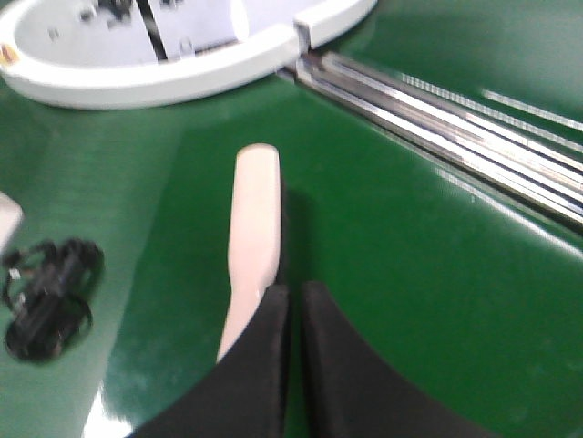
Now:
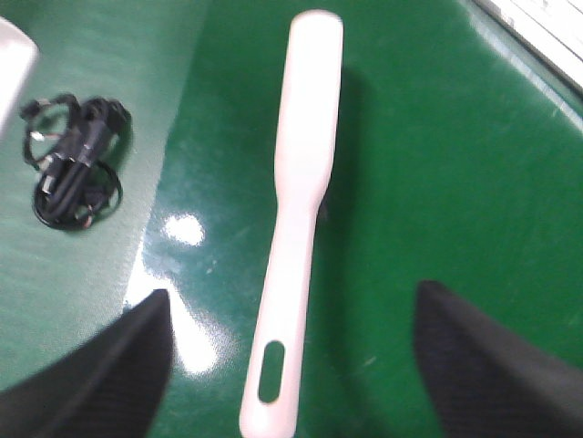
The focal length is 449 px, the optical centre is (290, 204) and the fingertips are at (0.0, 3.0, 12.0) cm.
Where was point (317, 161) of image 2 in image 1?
[264, 251]
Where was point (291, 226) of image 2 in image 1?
[242, 302]
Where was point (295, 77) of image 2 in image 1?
[242, 191]
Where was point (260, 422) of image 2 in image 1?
out of view
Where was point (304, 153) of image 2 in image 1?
[252, 246]
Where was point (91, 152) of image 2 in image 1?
[63, 284]
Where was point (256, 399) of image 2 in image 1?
out of view
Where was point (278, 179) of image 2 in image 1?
[231, 270]
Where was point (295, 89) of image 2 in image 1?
[242, 200]
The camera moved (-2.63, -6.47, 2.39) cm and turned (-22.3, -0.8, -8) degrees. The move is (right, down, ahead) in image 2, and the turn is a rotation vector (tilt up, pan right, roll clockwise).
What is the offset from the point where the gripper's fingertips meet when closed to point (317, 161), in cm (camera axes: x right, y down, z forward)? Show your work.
In image 1: (264, 251)
Lens distortion: small
Corrected for the turn = (264, 251) rotated by (22.3, 0.8, 8) degrees = (276, 69)
Shift in y = 69 - 161 = -92 px
Pixels from centre = 69 - 204 = -135 px
Depth = (focal length * move down - pixels from centre * move ahead) / shift = (449 * (-6.47) - (-135) * 2.39) / (-92) = (-2905.03 - (-322.65)) / (-92) = -2582.38 / (-92) = 28.1 cm
Right of the camera = (x - centre x) * depth / focal length = (317 - 290) * 28.1 / 449 = 1.7 cm
Down from the camera = (y - centre y) * depth / focal length = (161 - 204) * 28.1 / 449 = -2.7 cm
Offset = (right, down, depth) - fingertips = (1.7, -2.7, 28.1) - (0.0, 3.0, 12.0) = (1.7, -5.7, 16.1) cm
Between the fingers? no
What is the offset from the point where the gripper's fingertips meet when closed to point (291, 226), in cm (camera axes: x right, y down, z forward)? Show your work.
In image 1: (242, 302)
Lens distortion: small
Corrected for the turn = (242, 302) rotated by (22.3, 0.8, 8) degrees = (248, 118)
Shift in y = 118 - 226 = -108 px
Pixels from centre = 118 - 204 = -86 px
Depth = (focal length * move down - pixels from centre * move ahead) / shift = (449 * (-6.47) - (-86) * 2.39) / (-108) = (-2905.03 - (-205.54)) / (-108) = -2699.49 / (-108) = 25.0 cm
Right of the camera = (x - centre x) * depth / focal length = (291 - 290) * 25.0 / 449 = 0.1 cm
Down from the camera = (y - centre y) * depth / focal length = (226 - 204) * 25.0 / 449 = 1.2 cm
Offset = (right, down, depth) - fingertips = (0.1, 1.2, 25.0) - (0.0, 3.0, 12.0) = (0.1, -1.8, 13.0) cm
Between the fingers? no
